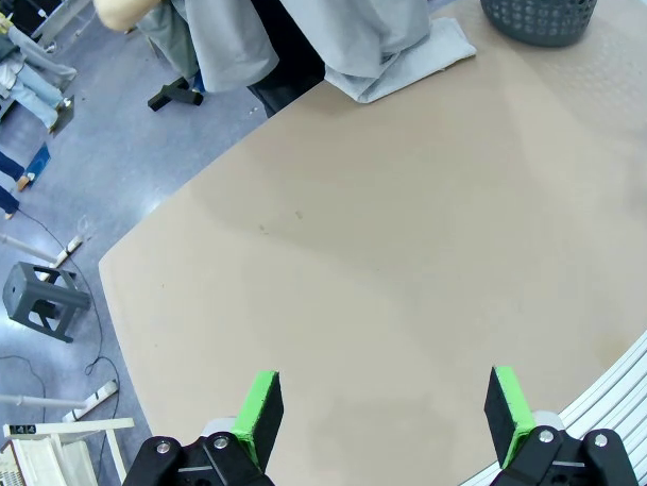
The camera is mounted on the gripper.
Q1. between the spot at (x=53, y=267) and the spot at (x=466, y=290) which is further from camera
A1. the spot at (x=53, y=267)

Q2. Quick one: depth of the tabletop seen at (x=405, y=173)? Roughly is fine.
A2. 50 cm

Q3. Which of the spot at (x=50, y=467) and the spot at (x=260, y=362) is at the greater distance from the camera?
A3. the spot at (x=50, y=467)

